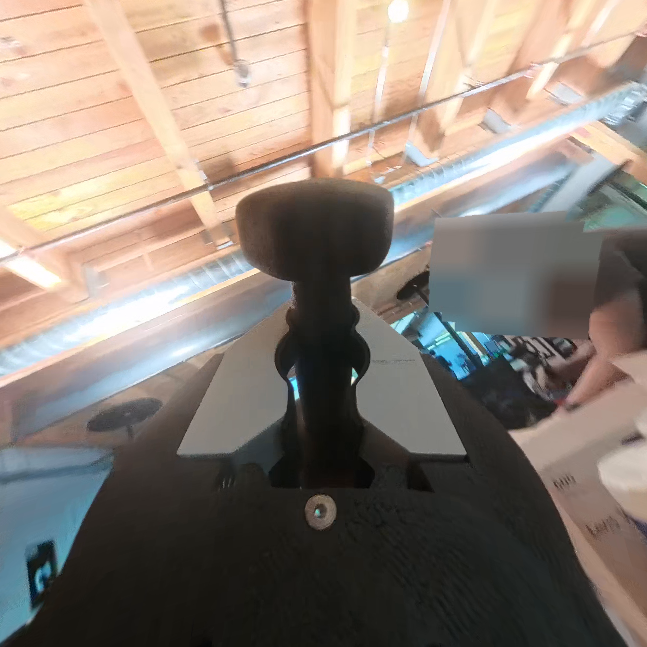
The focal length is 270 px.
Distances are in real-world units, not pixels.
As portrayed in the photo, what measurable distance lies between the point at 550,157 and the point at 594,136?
45.3 cm

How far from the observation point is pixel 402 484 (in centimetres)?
5.8

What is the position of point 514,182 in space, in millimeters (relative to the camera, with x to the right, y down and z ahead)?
(2573, -1908, 3665)

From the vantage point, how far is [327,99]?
2051mm

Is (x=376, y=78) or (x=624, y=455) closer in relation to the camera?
(x=624, y=455)

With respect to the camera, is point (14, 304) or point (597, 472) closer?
point (597, 472)

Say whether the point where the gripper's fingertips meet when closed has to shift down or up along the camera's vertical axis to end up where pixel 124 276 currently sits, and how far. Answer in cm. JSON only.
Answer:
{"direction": "up", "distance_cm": 42.7}

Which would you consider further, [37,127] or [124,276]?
[124,276]

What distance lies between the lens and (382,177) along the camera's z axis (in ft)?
10.059

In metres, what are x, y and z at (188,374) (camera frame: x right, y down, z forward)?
(-2.050, 0.772, 4.133)

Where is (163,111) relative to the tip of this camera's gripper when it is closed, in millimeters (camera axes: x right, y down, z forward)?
(-907, -1188, 1384)

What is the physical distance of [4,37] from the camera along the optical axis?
1.310 m

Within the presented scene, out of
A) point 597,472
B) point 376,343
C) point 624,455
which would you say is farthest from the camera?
point 597,472

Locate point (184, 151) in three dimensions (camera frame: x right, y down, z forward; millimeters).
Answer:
(-901, -1116, 1760)

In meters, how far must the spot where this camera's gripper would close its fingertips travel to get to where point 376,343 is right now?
0.061

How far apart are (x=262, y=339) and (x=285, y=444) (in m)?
0.041

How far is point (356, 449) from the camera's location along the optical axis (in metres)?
0.075

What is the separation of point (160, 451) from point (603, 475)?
39.9cm

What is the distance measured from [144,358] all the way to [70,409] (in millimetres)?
718

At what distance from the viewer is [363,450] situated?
2.88 inches

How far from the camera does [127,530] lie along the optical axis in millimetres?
51

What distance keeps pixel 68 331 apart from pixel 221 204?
1627 millimetres

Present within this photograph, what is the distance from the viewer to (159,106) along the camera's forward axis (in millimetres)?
1511

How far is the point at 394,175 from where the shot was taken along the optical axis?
3.141 m

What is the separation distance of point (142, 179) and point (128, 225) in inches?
18.95

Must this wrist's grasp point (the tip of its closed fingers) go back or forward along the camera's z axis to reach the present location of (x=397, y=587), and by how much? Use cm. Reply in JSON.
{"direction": "back", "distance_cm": 11.2}

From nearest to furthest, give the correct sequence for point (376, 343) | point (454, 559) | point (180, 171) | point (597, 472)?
point (454, 559) → point (376, 343) → point (597, 472) → point (180, 171)
